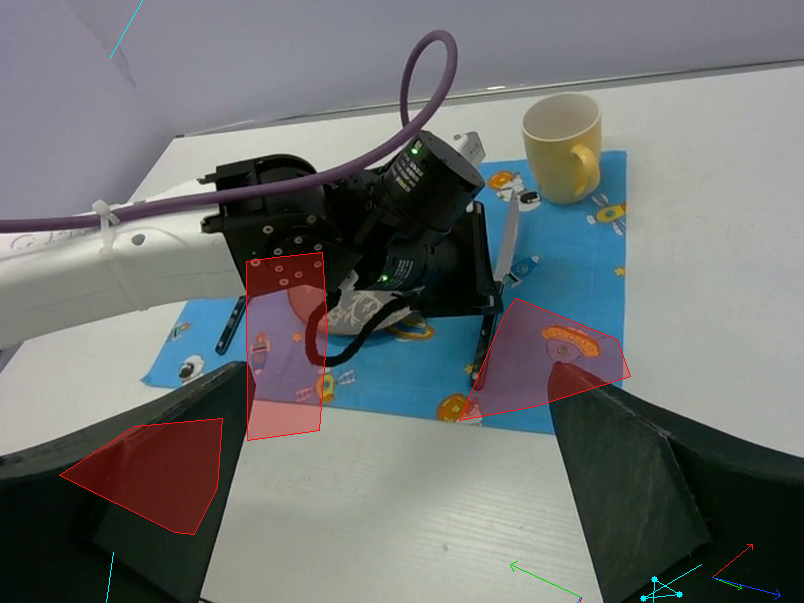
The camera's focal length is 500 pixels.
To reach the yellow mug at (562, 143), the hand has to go right.
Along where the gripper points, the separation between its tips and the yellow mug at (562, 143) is 36 centimeters.
